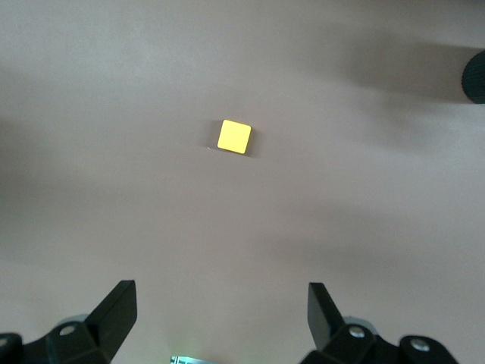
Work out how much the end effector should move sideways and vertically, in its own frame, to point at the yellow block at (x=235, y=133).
Left 2 millimeters and up 106 millimeters.
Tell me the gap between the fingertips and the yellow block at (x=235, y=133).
381 millimeters.
